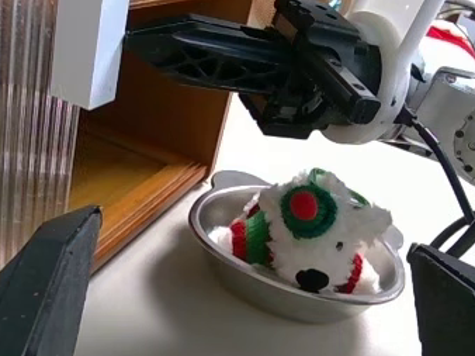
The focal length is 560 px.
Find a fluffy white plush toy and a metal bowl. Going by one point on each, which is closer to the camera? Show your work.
Fluffy white plush toy: pixel (305, 228), depth ≈ 32.4 cm
Metal bowl: pixel (215, 210), depth ≈ 39.4 cm
Depths: 32.4 < 39.4
Answer: fluffy white plush toy
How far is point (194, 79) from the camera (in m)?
0.24
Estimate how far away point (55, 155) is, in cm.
23.7
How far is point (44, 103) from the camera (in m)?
0.22
